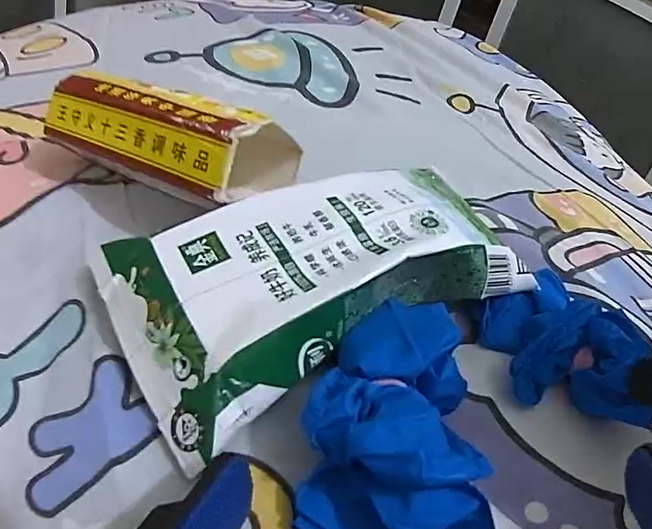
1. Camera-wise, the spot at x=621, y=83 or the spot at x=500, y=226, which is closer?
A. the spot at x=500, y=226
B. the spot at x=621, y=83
A.
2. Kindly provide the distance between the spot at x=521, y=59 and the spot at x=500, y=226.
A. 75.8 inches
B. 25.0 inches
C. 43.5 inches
C.
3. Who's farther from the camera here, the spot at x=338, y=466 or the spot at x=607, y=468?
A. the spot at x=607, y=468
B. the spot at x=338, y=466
A.
